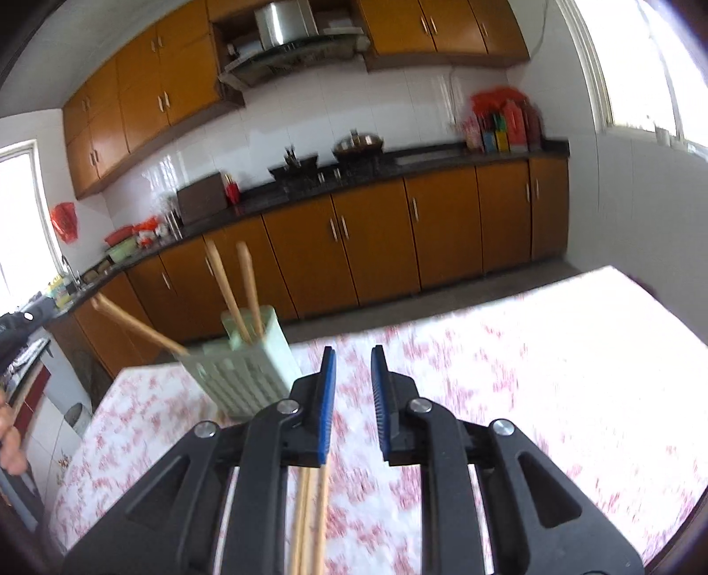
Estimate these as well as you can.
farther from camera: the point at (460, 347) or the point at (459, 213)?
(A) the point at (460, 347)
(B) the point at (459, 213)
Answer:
B
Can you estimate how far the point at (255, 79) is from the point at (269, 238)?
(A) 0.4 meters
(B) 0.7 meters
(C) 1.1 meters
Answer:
C
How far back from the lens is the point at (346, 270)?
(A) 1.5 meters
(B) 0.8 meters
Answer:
A
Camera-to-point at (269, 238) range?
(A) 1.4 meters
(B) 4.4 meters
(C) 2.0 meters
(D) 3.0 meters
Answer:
A
